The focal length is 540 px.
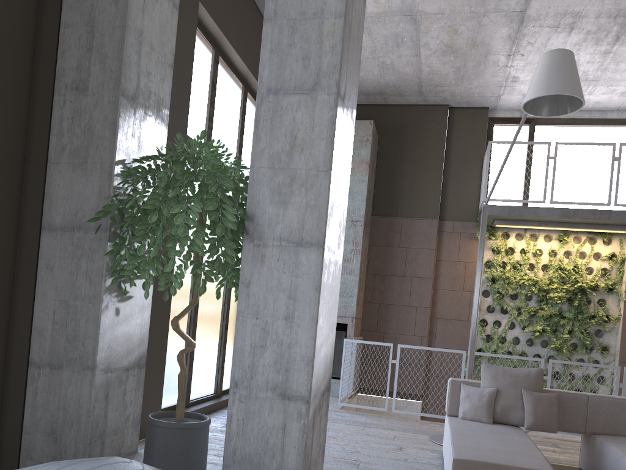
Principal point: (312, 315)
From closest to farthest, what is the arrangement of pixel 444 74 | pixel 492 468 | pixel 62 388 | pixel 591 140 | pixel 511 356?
pixel 62 388
pixel 492 468
pixel 511 356
pixel 444 74
pixel 591 140

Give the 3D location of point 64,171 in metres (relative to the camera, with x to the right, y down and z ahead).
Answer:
(-1.31, -0.76, 2.83)

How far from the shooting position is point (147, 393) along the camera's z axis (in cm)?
497

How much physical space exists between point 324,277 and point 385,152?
24.5 feet

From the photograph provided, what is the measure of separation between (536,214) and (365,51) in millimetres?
3501

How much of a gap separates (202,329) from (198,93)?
8.78ft

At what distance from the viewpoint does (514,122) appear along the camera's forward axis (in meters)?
9.20

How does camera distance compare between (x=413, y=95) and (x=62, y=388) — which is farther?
(x=413, y=95)

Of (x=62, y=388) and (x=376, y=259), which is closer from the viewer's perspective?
(x=62, y=388)

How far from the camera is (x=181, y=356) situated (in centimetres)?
289

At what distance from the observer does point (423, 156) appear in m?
9.29

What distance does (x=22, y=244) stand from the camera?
114 inches

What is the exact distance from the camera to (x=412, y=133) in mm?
9340

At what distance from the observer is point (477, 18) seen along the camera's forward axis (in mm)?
6612

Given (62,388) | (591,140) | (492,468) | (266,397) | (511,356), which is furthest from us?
(591,140)

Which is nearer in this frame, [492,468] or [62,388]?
[62,388]

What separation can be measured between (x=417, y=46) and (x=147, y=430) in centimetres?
671

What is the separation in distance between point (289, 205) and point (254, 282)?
0.40 meters

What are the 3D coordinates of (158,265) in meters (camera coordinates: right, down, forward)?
(-0.75, -0.24, 2.59)

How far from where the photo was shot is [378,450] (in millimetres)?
5393

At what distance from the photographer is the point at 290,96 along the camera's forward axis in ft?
8.41

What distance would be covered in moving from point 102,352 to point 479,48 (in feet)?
22.4

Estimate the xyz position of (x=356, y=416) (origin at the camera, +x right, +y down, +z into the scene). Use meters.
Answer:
(0.58, 1.35, 7.18)
